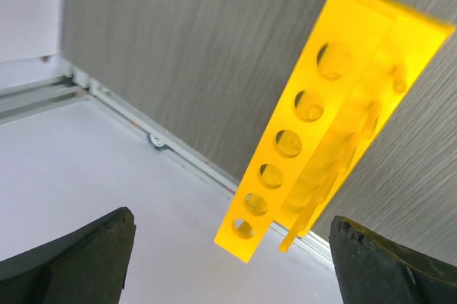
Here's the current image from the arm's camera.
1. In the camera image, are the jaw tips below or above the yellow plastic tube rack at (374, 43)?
below
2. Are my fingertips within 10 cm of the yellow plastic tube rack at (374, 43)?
nope
